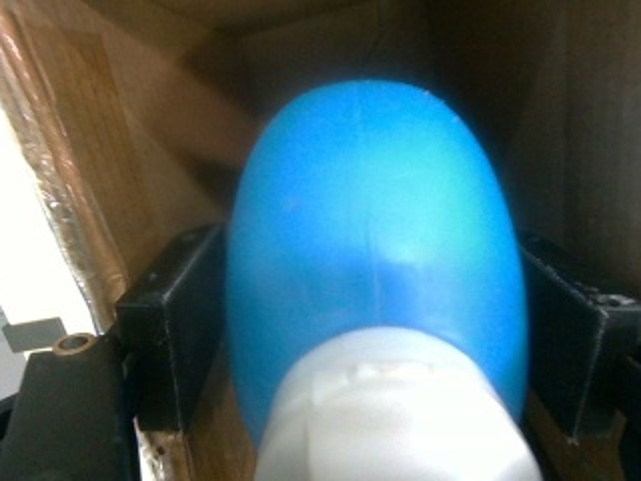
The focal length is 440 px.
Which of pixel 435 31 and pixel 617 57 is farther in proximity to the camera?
pixel 435 31

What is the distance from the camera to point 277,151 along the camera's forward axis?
0.083m

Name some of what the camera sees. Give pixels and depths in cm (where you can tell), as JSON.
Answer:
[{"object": "white cap", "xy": [401, 411]}, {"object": "blue bottle", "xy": [375, 231], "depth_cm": 7.0}]

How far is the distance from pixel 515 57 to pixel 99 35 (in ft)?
0.312

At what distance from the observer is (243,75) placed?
19.8 centimetres

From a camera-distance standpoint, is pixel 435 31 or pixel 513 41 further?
pixel 435 31

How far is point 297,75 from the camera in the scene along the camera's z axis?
8.17 inches

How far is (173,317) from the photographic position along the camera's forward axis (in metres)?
0.068

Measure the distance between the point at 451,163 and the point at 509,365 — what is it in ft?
0.118

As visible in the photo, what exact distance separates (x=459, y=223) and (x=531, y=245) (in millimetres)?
20

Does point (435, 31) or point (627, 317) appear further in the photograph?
point (435, 31)

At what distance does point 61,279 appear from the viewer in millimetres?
281

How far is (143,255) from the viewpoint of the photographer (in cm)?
7.8

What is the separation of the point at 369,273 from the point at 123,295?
3.9 cm

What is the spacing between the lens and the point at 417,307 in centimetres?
6.7

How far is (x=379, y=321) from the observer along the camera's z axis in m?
0.066

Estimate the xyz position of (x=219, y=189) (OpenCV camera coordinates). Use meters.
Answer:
(-0.033, -0.017, 0.143)

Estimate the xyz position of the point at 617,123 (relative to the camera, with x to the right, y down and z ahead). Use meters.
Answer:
(0.049, -0.019, 0.072)
